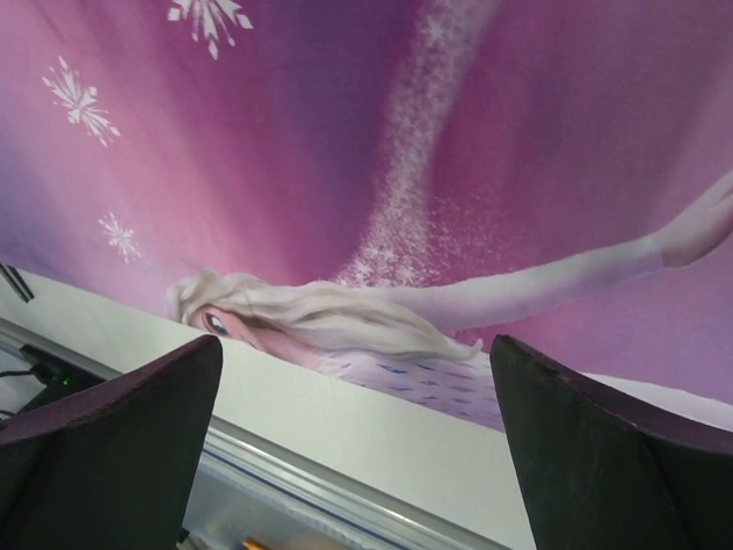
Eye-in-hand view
The camera sees the point at <94, 351> at a depth of 0.466 meters.
The photo places the point at <361, 212> at a depth of 0.188 meters.
A straight line from the point at <94, 351> to the point at <72, 391> would be 0.104 meters long.
Comparing the point at <72, 391> with the point at <508, 193>, the nearer to the camera is the point at <508, 193>.
The estimated depth of the point at <466, 313> from the camera is 0.199 meters.
Relative to the camera, the point at <207, 172> sits at a depth of 0.214 meters.
The estimated distance from the point at <207, 172> to the point at <508, 193> is 0.139 meters.
